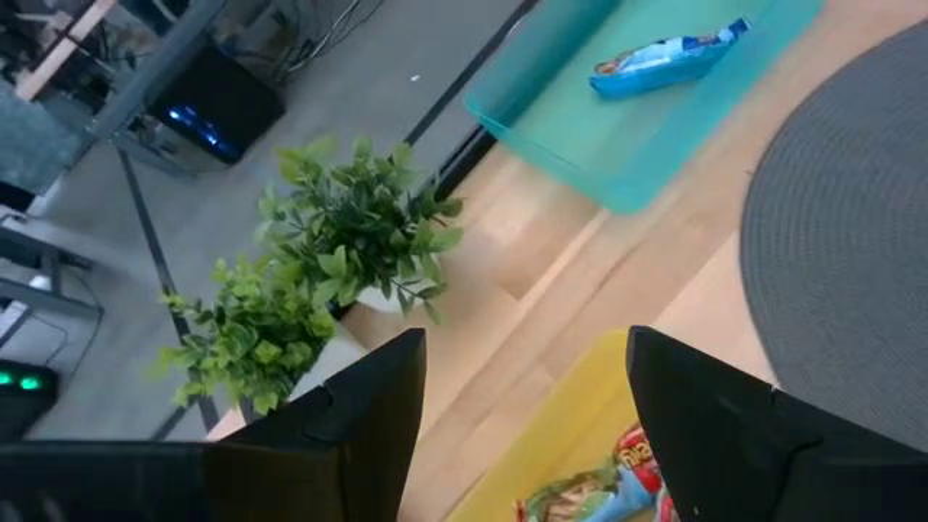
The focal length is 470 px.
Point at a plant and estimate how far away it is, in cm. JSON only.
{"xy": [350, 231], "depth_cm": 35.5}
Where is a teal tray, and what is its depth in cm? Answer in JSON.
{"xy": [614, 145], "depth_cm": 41.1}
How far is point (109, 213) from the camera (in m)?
3.45
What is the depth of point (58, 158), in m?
4.33
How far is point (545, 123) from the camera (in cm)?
46.0
